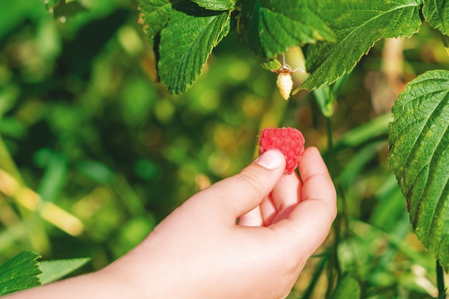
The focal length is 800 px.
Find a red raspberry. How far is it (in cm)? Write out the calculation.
Pixel: (283, 144)
Edges: (262, 130), (300, 157)
Size in pixels = √((300 − 262)² + (157 − 130)²) = 47 px
Real size ≈ 1.8 cm
Depth = focal length × real size / size in pixels = 800 × 1.8 / 47 = 30.6 cm
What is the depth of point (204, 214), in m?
0.28
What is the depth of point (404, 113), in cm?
27.9
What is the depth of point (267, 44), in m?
0.26
